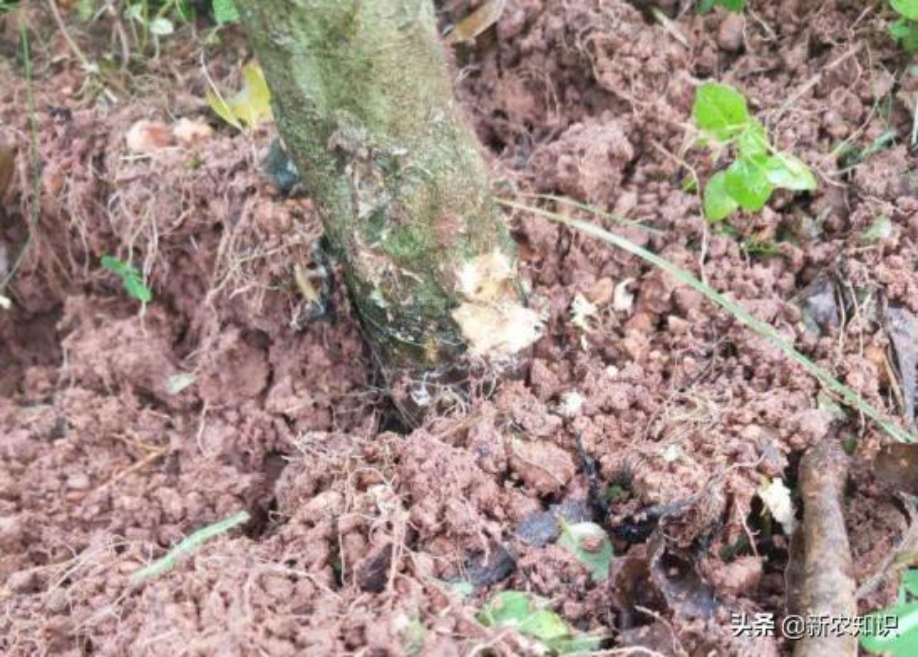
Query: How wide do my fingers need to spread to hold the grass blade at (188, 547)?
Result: 0.008 m
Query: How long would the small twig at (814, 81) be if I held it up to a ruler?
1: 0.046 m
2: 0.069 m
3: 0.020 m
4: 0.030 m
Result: 2
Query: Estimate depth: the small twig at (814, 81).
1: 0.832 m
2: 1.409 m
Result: 1
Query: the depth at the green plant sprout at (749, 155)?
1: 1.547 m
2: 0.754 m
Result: 2
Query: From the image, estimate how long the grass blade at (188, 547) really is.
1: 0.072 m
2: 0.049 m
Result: 1
